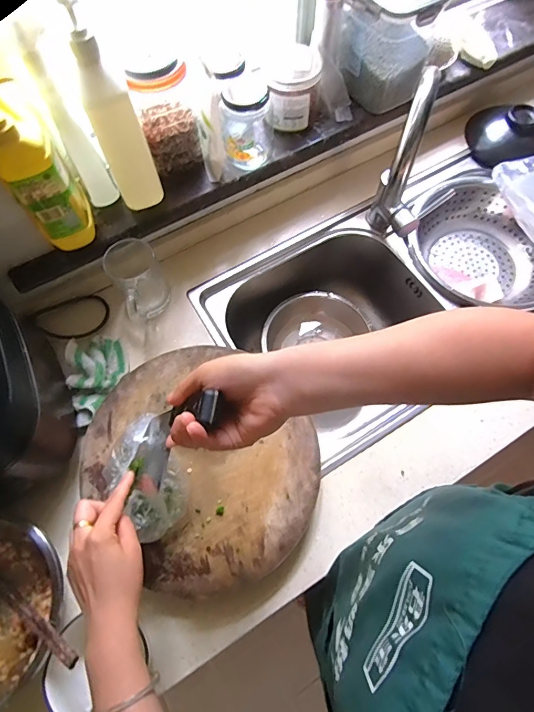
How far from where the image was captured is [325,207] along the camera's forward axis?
822mm

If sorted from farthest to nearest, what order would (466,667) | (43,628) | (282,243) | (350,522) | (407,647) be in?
(282,243) → (350,522) → (43,628) → (407,647) → (466,667)

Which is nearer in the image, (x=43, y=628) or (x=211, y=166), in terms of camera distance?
(x=43, y=628)

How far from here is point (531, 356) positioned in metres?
0.31

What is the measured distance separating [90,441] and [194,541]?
0.21m

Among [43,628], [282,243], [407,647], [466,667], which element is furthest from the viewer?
[282,243]

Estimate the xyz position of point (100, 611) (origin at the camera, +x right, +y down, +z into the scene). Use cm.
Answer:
(-15.7, 24.1, 38.6)

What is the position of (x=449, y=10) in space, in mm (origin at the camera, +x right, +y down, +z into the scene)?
(468, -888, 1019)

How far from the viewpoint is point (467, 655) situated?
20.9 centimetres

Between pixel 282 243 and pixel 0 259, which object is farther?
pixel 282 243

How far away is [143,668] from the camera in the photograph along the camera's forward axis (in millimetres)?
376

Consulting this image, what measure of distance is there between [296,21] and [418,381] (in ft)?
2.40

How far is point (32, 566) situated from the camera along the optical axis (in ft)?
1.86

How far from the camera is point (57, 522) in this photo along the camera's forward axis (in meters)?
0.56

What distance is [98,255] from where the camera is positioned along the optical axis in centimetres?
64.5

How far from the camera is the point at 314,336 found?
36.23 inches

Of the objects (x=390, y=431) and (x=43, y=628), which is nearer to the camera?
(x=43, y=628)

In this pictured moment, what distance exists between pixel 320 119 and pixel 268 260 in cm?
27.4

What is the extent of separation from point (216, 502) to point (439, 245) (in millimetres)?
703

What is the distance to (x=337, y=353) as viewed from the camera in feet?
1.07

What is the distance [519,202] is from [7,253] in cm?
89.5

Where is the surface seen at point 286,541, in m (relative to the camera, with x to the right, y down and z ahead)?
(0.027, 0.246, 0.543)

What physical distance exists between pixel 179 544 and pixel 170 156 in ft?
1.94
